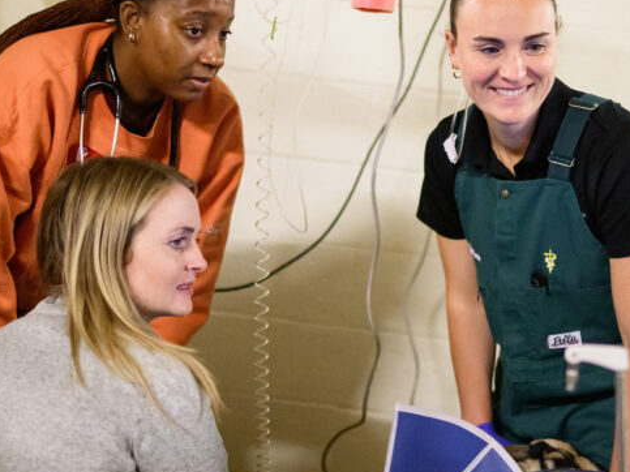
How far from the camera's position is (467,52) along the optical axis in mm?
1606

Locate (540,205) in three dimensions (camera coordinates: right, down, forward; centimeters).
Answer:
(37, -5, 161)

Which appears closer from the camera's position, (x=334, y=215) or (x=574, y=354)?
(x=574, y=354)

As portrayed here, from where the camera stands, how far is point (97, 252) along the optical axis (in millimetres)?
1324

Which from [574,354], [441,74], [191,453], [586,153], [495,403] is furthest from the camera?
[441,74]

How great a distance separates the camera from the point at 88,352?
124cm

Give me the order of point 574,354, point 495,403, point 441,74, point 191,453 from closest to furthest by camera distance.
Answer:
point 574,354, point 191,453, point 495,403, point 441,74

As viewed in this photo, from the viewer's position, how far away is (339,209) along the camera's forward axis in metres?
2.46

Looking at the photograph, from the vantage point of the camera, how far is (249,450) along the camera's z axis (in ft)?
8.46

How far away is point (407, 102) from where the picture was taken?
2.40 m

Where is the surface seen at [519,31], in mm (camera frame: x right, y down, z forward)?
(326, -325, 1556)

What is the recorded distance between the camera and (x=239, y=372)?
255 centimetres

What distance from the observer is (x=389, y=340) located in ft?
8.13

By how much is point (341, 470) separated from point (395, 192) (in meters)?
0.72

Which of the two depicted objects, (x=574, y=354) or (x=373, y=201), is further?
(x=373, y=201)

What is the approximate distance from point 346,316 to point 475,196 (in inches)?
33.5

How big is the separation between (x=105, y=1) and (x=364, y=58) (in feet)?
2.62

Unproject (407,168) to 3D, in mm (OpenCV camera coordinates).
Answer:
(228, -165, 2424)

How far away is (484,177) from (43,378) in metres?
0.82

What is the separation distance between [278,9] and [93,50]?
758mm

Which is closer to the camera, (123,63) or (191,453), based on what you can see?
(191,453)

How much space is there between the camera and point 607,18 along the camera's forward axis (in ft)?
7.50

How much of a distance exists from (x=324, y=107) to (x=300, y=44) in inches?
6.3
